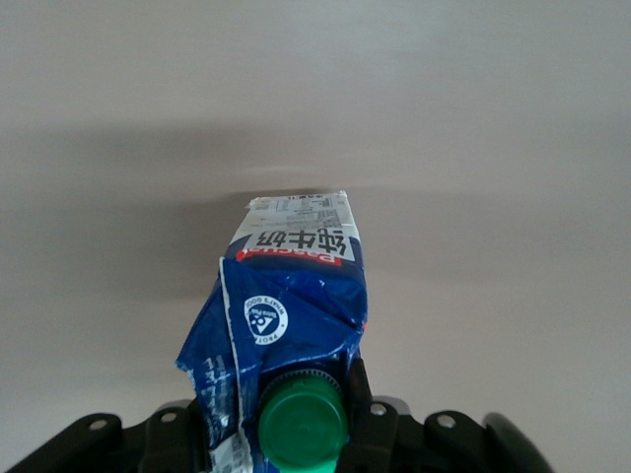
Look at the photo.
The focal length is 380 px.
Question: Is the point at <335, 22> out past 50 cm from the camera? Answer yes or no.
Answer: No.

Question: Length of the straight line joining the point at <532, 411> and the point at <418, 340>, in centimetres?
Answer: I get 20.1 cm.

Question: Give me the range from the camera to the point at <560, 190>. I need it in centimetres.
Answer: Depth: 36.5 cm.

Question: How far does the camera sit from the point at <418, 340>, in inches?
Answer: Looks like 16.4 in.

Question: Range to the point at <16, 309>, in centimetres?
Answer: Looks like 36.0 cm.

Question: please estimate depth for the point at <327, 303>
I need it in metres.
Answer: Roughly 0.137 m.

